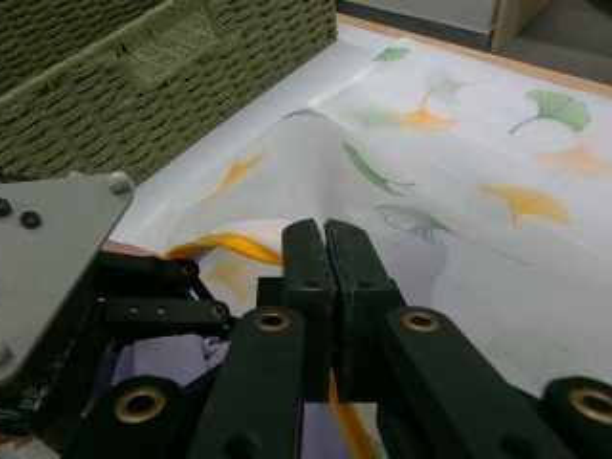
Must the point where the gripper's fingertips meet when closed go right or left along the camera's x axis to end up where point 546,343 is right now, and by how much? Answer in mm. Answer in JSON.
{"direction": "right", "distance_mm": 128}

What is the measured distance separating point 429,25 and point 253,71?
127.0cm

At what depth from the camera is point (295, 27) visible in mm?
402

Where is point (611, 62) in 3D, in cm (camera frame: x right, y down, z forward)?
(89.0, -48.9, 125.7)

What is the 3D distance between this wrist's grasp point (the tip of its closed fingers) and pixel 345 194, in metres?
0.206

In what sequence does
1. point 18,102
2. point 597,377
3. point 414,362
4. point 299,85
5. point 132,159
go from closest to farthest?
point 414,362 < point 597,377 < point 18,102 < point 132,159 < point 299,85

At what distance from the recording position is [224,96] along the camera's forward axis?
1.250 feet

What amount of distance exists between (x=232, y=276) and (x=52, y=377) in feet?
0.538

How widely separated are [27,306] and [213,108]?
0.325 m

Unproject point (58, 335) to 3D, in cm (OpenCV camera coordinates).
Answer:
(-7.7, 3.3, 12.4)

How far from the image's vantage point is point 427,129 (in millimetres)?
347

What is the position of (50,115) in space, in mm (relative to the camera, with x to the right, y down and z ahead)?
(-180, -80, 282)

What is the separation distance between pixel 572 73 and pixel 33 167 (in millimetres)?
1431

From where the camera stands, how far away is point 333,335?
0.288ft

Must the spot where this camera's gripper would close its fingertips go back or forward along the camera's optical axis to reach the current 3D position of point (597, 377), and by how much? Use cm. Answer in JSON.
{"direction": "forward", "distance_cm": 10.7}

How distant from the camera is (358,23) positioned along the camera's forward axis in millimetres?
470

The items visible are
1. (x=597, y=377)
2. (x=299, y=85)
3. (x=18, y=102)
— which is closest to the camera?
(x=597, y=377)

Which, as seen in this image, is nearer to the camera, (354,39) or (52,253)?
(52,253)

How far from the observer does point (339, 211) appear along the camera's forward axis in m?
0.303

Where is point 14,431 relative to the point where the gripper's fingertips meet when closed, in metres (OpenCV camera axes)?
(-0.086, 0.049, 0.000)

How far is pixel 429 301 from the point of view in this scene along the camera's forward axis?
25.6 cm

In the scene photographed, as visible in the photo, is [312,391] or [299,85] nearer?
[312,391]

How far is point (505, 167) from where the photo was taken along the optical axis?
0.311m

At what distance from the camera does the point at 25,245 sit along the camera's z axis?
88 mm

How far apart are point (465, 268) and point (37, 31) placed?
51.3 centimetres

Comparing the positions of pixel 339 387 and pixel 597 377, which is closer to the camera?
pixel 339 387

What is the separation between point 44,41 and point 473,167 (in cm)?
48.5
